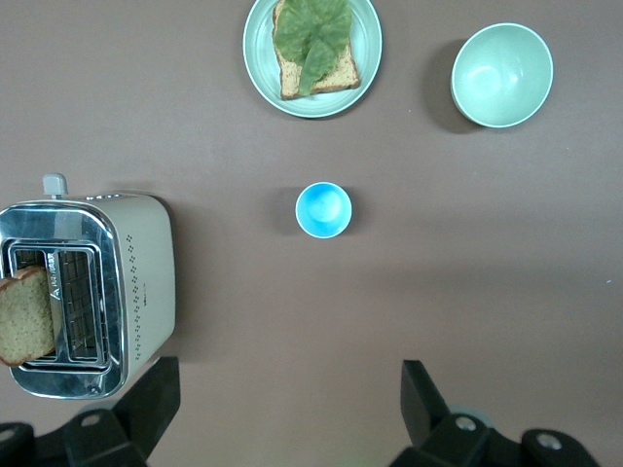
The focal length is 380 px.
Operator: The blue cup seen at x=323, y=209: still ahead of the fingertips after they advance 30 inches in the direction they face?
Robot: No.
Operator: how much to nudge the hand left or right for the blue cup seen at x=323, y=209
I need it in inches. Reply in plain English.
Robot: The left/right displacement of the blue cup seen at x=323, y=209 relative to the tool tip is 0.9 inches right.
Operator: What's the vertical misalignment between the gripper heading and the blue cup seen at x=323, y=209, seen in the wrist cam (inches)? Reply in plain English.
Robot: To line the gripper up with the blue cup seen at x=323, y=209 in its own frame, it must move 2.7 inches up.
